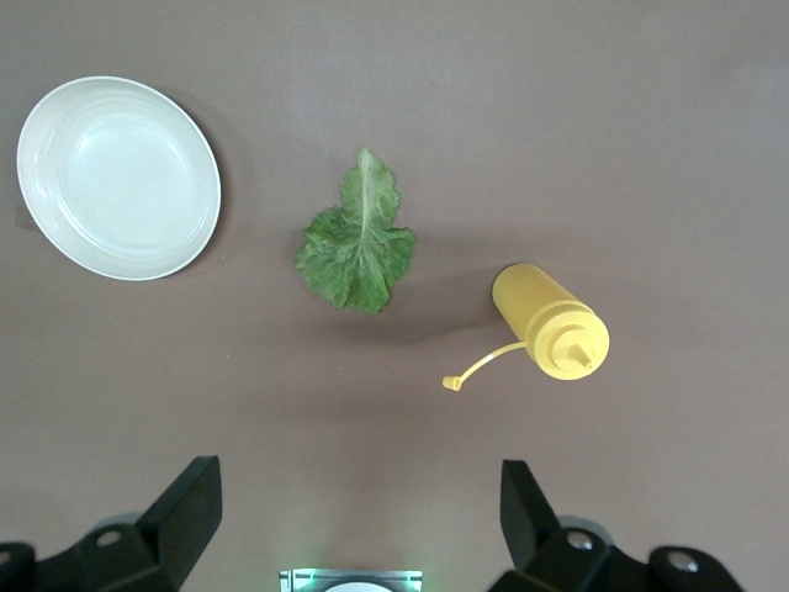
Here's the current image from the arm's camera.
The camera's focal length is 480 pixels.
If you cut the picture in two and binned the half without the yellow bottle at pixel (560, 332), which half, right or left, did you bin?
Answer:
Left
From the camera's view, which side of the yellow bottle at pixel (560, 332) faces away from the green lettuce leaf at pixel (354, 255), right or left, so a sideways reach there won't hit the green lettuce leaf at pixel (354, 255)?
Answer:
Right
